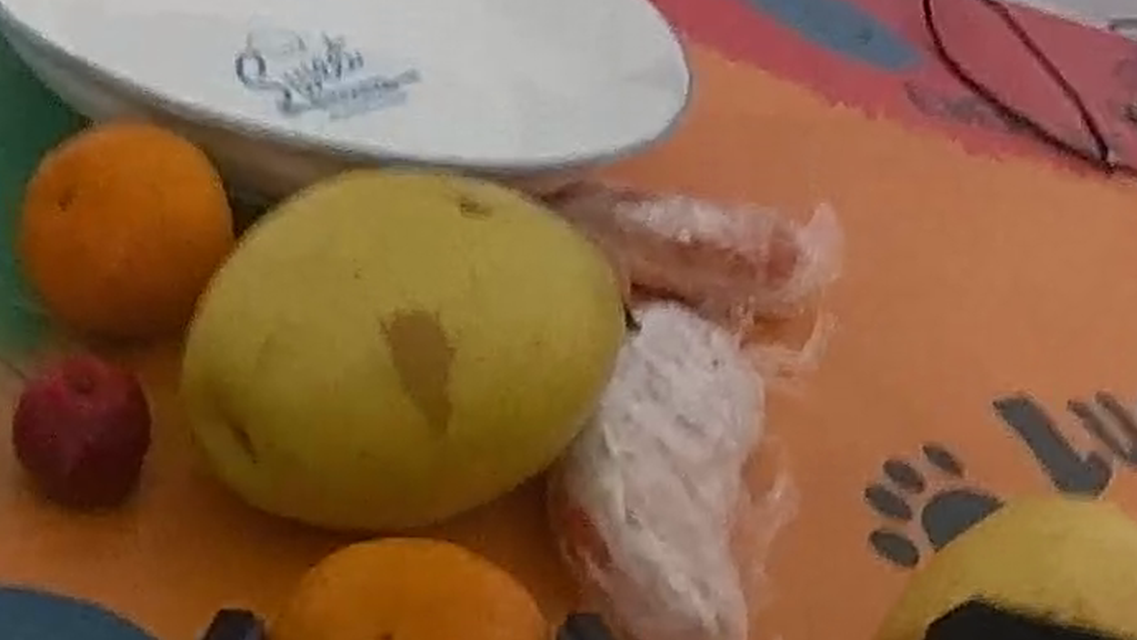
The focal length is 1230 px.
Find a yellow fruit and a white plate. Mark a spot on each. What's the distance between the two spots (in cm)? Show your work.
Yellow fruit: pixel (399, 341), depth ≈ 18.2 cm
White plate: pixel (316, 12), depth ≈ 36.4 cm
Gap in the image plane ≈ 10.5 cm
Depth gap = 36.4 − 18.2 = 18.2 cm
Straight-line distance = √(gap in the image plane² + depth gap²) = √(10.5² + 18.2²) = 21.0 cm
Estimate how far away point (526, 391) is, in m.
0.192
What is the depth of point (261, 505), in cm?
19.8
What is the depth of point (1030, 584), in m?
0.165
